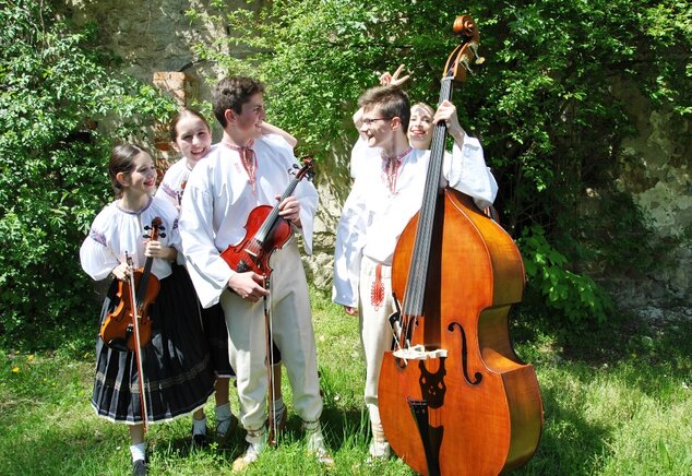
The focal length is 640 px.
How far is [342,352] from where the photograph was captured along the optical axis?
15.8ft

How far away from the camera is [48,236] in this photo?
217 inches

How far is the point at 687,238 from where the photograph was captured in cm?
546

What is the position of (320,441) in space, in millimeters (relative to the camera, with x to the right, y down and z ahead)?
(-129, 1026, 3242)

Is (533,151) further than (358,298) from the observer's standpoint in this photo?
Yes

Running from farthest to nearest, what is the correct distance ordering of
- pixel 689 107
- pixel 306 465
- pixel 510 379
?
pixel 689 107, pixel 306 465, pixel 510 379

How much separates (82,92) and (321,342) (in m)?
3.07

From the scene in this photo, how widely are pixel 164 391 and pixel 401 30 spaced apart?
311cm

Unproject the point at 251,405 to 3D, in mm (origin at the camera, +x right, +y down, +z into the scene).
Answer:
(-467, 829, 3184)

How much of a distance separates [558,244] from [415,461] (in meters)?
2.93

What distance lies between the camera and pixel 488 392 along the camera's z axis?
245cm

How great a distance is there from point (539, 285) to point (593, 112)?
1.36 meters

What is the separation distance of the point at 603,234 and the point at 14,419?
469 cm

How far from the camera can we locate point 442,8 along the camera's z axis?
446cm

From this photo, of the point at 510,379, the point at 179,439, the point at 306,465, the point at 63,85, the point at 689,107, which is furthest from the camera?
the point at 63,85

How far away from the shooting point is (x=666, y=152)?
5.44 meters

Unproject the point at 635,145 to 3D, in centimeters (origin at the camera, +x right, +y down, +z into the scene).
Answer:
(246, -78, 546)

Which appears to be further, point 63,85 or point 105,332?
point 63,85

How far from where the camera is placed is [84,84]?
572 centimetres

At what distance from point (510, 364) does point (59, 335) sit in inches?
172

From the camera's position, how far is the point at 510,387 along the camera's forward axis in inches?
96.1

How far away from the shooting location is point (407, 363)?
2719 millimetres

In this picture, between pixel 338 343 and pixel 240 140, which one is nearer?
pixel 240 140
